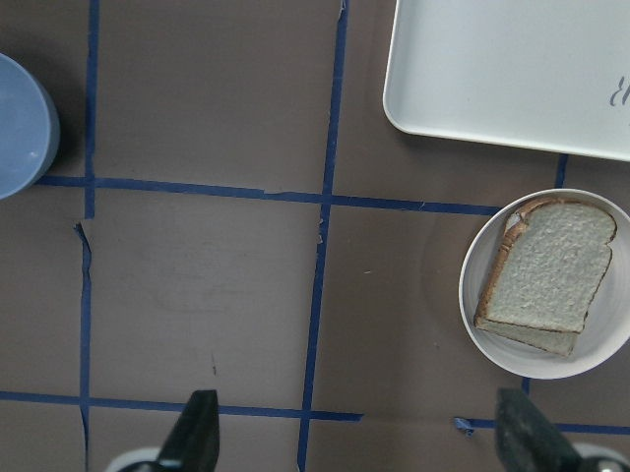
**how far is the bread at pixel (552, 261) from the camera along each axis (x forward, y right, z down)? give three numbers in centimetres.**
(44.2, 22.7, 2.2)

